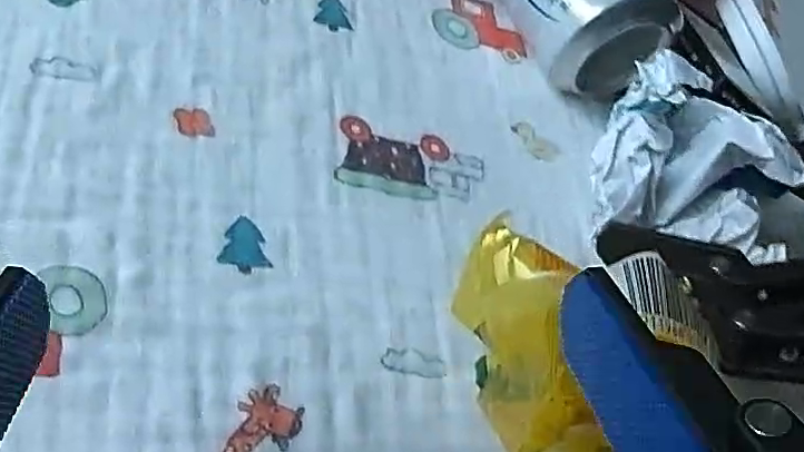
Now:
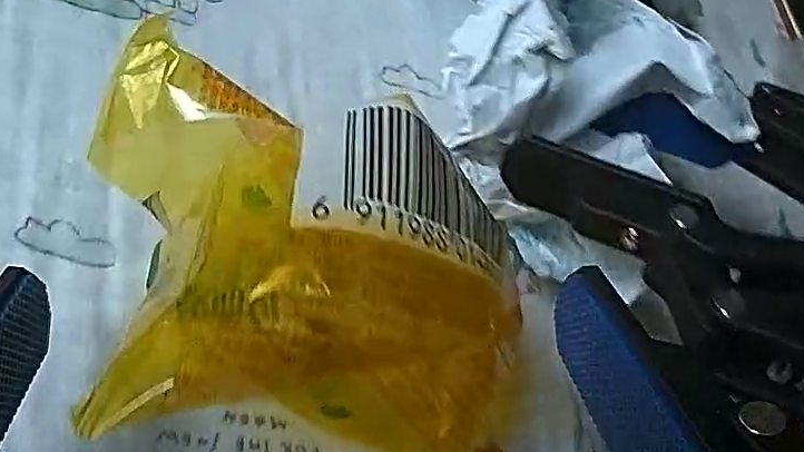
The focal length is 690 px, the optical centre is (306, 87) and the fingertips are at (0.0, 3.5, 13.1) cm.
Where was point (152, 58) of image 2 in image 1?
[499, 240]
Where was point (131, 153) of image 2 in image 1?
[483, 300]
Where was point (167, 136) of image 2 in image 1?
[510, 289]
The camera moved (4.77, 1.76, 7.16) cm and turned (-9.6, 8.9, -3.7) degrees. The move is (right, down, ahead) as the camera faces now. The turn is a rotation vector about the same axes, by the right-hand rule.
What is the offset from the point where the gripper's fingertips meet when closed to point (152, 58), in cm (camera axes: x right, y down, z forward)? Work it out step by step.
In image 1: (499, 240)
Lens distortion: small
Without the rotation = (499, 240) rotated by (9.6, -8.9, 3.7) degrees = (378, 127)
Parallax in x = 378 - 152 = 226 px
Pixels from centre = 378 - 306 = 72 px
Depth = (focal length * move right - pixels from centre * move ahead) / parallax = (690 * 4.77 - 72 * 7.16) / 226 = (3291.3 - 515.52) / 226 = 2775.78 / 226 = 12.3 cm
Right of the camera = (x - centre x) * depth / focal length = (152 - 306) * 12.3 / 690 = -2.7 cm
Down from the camera = (y - centre y) * depth / focal length = (58 - 87) * 12.3 / 690 = -0.5 cm
From the fingertips = (right, down, depth) - fingertips = (-2.7, -0.5, 12.3) - (0.0, 3.5, 13.1) = (-2.7, -4.0, -0.8) cm
Between the fingers? no
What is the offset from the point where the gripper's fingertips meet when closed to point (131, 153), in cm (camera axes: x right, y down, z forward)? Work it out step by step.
In image 1: (483, 300)
Lens distortion: too large to triangulate
Estimated depth ≈ 11.8 cm
Right of the camera = (x - centre x) * depth / focal length = (131 - 306) * 11.8 / 690 = -3.0 cm
Down from the camera = (y - centre y) * depth / focal length = (153 - 87) * 11.8 / 690 = 1.1 cm
From the fingertips = (right, down, depth) - fingertips = (-3.0, 1.1, 11.8) - (0.0, 3.5, 13.1) = (-3.0, -2.4, -1.3) cm
Between the fingers? no
